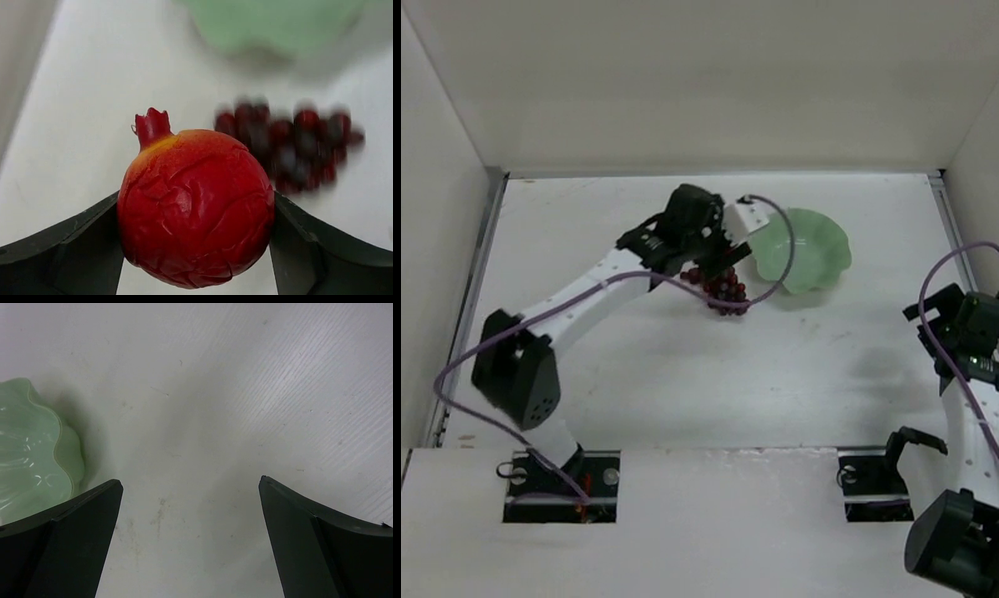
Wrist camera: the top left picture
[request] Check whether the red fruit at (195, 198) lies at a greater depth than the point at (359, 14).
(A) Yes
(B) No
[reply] (B)
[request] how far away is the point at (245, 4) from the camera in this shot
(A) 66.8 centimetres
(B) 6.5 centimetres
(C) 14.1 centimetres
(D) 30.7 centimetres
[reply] (D)
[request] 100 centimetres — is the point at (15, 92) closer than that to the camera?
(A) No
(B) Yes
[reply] (B)
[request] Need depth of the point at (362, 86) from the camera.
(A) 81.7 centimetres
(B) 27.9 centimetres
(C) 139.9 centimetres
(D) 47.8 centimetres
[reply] (B)
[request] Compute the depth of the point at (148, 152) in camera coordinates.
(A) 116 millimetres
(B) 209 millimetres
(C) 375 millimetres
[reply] (A)
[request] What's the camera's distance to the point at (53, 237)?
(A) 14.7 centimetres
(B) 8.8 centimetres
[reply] (B)
